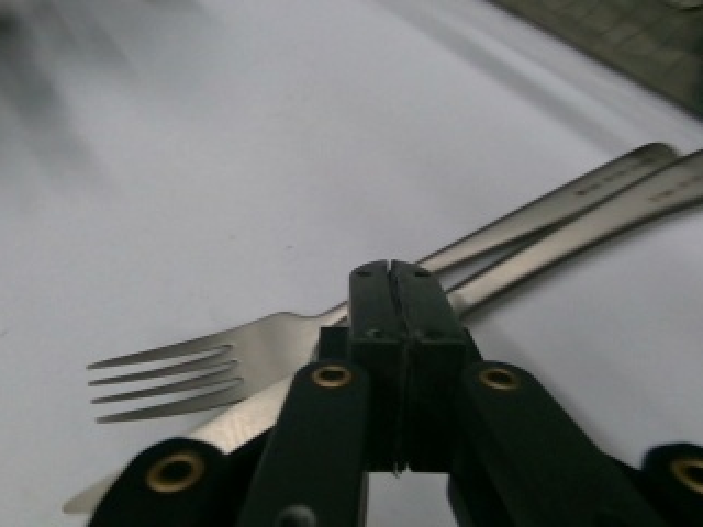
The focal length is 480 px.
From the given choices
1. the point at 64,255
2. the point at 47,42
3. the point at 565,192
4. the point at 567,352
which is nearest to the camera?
the point at 567,352

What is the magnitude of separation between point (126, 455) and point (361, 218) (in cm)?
10.7

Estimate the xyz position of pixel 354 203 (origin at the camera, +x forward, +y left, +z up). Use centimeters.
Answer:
(17.3, -0.1, 2.2)

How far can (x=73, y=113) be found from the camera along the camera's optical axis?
223mm

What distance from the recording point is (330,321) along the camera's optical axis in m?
0.152

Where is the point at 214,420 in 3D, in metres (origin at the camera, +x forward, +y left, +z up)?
(0.142, 0.041, -0.047)

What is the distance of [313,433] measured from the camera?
0.056m

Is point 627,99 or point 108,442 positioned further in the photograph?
point 627,99

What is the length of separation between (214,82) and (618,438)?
206mm

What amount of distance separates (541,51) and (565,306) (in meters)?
0.110

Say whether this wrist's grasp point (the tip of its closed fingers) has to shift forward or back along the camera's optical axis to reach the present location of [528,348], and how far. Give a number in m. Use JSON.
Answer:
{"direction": "forward", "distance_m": 0.027}

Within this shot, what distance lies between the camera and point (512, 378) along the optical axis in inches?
2.72

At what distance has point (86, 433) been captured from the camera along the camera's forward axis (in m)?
0.148

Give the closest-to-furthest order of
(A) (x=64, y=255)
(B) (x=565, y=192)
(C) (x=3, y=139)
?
(B) (x=565, y=192) → (A) (x=64, y=255) → (C) (x=3, y=139)

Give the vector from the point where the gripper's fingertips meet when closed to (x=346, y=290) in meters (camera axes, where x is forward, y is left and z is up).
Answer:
(0.044, 0.008, -0.002)

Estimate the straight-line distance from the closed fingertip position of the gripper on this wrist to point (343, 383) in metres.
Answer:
0.048

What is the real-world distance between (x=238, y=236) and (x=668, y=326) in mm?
139

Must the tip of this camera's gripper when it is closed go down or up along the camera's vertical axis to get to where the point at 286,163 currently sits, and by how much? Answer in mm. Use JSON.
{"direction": "up", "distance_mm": 46}

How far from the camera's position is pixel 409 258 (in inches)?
6.26

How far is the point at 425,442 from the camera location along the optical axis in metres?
0.075

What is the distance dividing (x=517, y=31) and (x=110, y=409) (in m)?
0.211

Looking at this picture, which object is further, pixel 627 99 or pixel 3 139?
pixel 3 139

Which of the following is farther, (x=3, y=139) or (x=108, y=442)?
(x=3, y=139)

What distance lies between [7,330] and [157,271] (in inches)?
2.34

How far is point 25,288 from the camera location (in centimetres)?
17.9

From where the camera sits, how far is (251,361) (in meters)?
0.149

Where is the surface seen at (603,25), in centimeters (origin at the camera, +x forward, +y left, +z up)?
(17.2, -9.0, 8.6)
